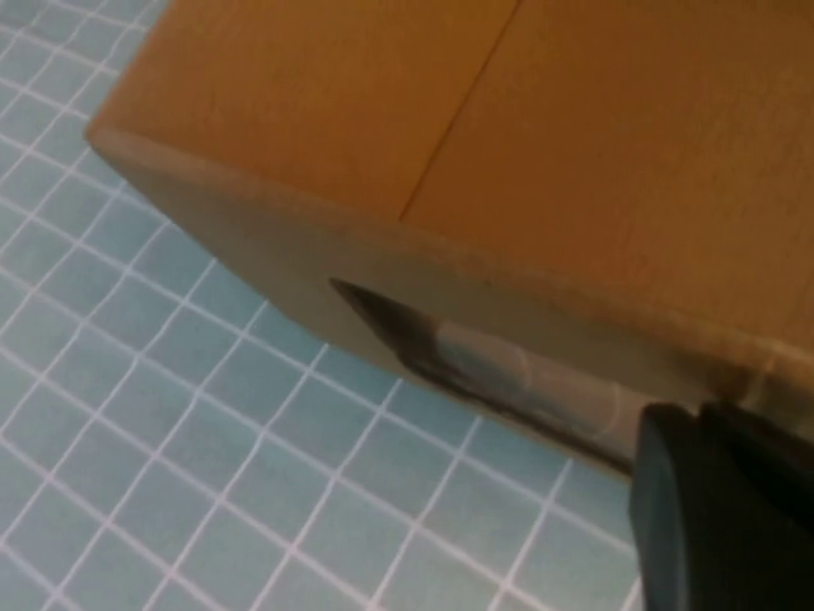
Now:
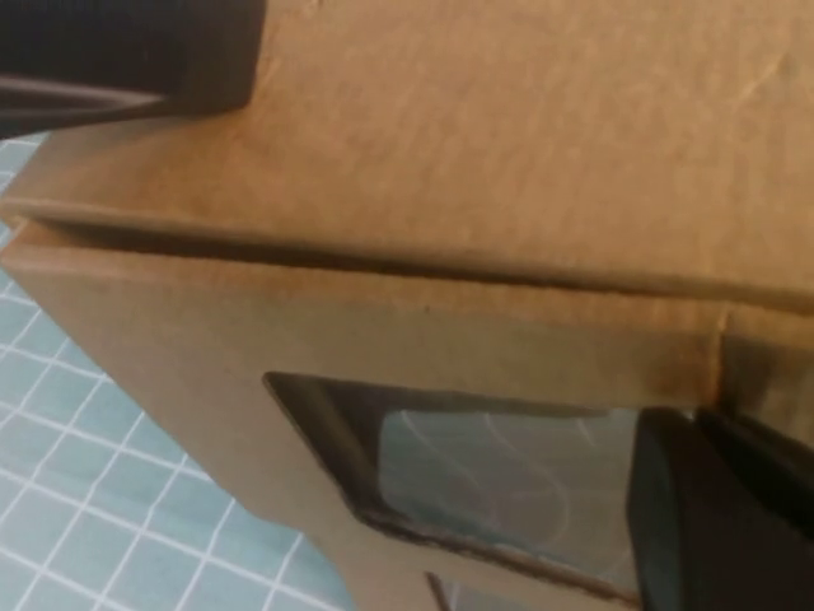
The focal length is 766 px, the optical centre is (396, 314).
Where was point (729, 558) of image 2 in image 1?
on the gripper
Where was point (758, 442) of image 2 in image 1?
on the gripper
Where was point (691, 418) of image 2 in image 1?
on the gripper
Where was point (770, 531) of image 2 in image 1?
on the gripper
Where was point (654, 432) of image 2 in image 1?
on the gripper
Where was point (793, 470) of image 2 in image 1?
on the gripper
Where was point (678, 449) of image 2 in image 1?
on the gripper
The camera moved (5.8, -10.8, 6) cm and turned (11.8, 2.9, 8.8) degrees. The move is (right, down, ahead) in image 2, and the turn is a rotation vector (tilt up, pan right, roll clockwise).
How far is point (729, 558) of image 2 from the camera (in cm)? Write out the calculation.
Same point in image 1: it moves with the camera, so can't triangulate
Depth ≈ 4.8 cm
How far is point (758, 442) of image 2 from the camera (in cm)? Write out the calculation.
Same point in image 1: it moves with the camera, so can't triangulate
Depth ≈ 9.4 cm
